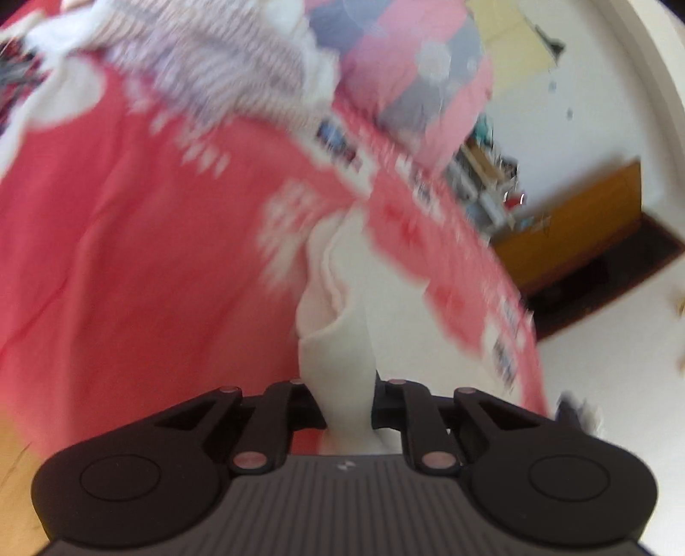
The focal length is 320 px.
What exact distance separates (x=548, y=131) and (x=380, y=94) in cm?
224.1

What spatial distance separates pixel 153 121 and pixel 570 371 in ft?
7.689

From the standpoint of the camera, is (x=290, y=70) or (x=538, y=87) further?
(x=538, y=87)

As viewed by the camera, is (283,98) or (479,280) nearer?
(283,98)

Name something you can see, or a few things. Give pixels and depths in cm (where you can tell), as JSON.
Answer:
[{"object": "white garment", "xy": [338, 342]}, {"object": "red floral blanket", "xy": [129, 257], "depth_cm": 14.0}]

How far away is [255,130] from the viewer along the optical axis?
310 mm

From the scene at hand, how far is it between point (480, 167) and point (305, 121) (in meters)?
2.038

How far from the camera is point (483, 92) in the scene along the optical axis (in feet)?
2.355

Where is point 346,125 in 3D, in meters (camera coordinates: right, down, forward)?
(0.004, -0.335, 0.577)

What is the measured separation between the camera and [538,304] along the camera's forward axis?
3064mm

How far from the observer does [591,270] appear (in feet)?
8.185

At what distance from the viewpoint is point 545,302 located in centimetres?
301.9

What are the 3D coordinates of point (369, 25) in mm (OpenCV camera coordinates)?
(52, -561, 494)

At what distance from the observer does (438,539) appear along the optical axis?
38 mm

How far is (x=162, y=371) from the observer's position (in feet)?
0.438

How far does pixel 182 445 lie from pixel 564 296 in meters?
3.670

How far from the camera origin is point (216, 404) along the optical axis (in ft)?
0.274

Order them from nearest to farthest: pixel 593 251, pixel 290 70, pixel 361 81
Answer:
pixel 290 70
pixel 361 81
pixel 593 251
